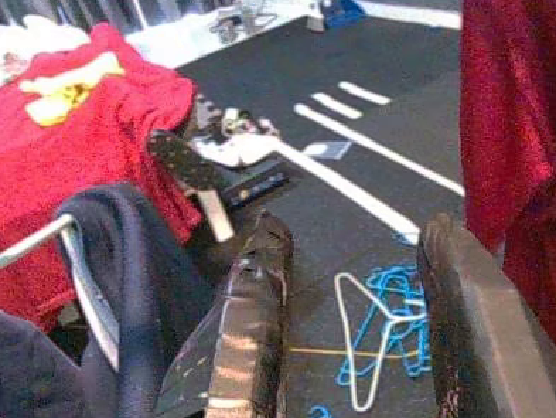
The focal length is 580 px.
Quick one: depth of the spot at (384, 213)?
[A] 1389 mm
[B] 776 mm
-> A
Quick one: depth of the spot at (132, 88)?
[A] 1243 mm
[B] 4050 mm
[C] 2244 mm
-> A
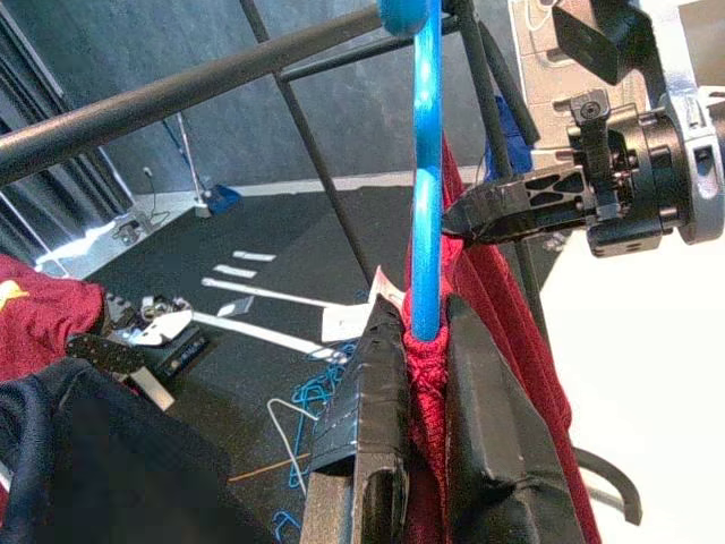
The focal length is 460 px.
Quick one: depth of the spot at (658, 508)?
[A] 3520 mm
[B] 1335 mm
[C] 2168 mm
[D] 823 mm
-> D
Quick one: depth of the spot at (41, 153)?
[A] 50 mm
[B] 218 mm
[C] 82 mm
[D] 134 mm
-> B
